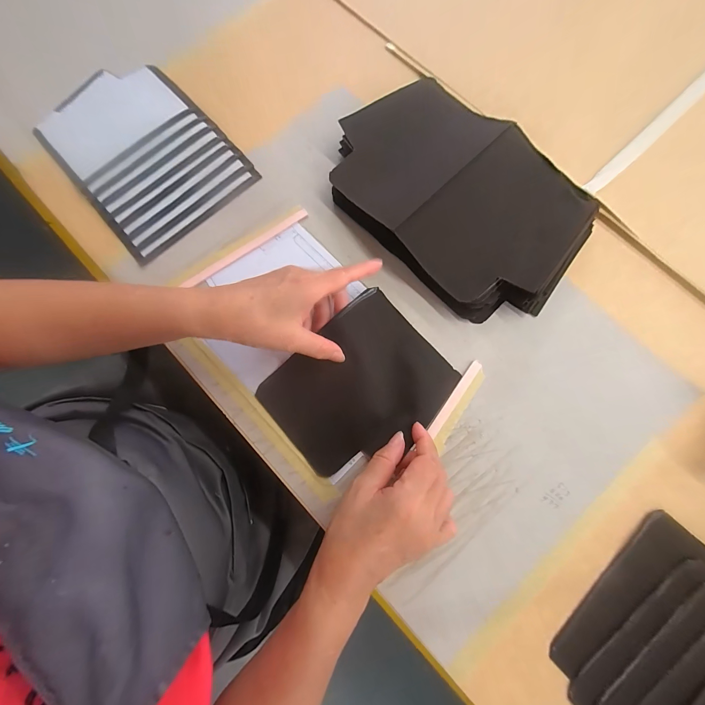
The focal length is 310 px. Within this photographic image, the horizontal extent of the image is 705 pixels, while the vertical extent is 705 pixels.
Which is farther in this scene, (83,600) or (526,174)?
(526,174)

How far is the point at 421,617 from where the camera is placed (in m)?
0.281

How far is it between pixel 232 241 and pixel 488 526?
399 millimetres

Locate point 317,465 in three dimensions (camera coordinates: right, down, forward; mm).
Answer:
(-35, 112, 307)

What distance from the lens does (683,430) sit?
30.9 cm

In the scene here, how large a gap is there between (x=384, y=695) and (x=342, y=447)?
4.192 ft

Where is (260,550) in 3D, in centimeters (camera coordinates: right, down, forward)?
(-11.3, 24.3, 38.1)

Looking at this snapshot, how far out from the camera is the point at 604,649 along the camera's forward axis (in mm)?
273

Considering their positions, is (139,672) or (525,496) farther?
(525,496)

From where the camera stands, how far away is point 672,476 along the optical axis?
0.303 metres

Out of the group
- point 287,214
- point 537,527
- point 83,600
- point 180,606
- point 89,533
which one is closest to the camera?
point 83,600

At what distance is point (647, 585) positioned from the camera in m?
0.284

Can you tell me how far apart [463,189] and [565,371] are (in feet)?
0.710

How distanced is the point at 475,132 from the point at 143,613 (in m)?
0.497

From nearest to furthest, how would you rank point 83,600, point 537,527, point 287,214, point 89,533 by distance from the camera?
point 83,600 < point 89,533 < point 537,527 < point 287,214

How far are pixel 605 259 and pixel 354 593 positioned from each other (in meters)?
0.408

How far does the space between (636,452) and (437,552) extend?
0.734 feet

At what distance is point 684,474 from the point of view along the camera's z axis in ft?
0.992

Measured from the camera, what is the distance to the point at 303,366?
32.3 centimetres

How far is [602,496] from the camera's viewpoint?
0.991 feet

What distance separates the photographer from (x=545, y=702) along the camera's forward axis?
0.883 feet

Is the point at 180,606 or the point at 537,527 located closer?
the point at 180,606

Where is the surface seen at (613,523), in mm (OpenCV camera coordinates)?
(247, 162, 294)
